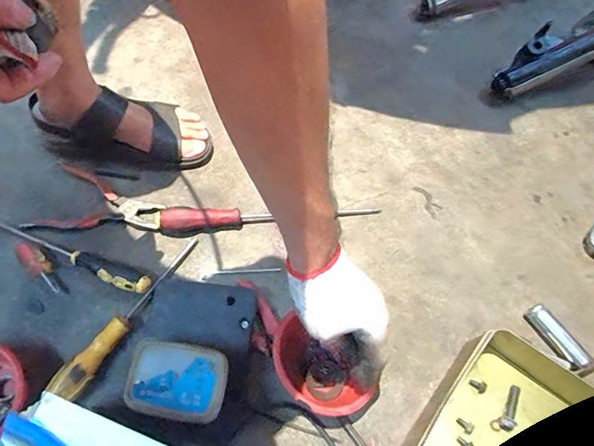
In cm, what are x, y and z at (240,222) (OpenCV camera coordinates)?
(-8.1, -0.1, 56.7)

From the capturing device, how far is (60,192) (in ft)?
1.875

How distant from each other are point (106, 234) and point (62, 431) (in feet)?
0.975

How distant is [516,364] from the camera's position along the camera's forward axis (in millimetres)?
509

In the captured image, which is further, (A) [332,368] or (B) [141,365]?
(A) [332,368]

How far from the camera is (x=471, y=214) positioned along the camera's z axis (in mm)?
613

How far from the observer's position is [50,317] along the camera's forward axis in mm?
485

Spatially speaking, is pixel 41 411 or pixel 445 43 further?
pixel 445 43

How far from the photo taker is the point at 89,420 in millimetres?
310

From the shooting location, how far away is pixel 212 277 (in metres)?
0.529

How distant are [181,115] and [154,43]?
0.230 meters

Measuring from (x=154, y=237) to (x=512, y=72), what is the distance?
25.66 inches

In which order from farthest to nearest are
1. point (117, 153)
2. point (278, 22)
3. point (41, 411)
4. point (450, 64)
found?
point (450, 64)
point (117, 153)
point (41, 411)
point (278, 22)

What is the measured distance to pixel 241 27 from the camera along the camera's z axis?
218mm

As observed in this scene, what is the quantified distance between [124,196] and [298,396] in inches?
14.42

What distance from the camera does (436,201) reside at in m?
0.618

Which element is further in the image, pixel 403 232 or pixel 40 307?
pixel 403 232

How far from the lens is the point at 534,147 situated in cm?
69.0

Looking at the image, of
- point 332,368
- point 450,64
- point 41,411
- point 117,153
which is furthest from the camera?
point 450,64

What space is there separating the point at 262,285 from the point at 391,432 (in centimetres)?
22.5

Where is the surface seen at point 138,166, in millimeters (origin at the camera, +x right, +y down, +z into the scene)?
(-239, -85, 593)

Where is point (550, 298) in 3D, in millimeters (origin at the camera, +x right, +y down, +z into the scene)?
(330, 98, 560)

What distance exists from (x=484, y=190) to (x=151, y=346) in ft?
1.698
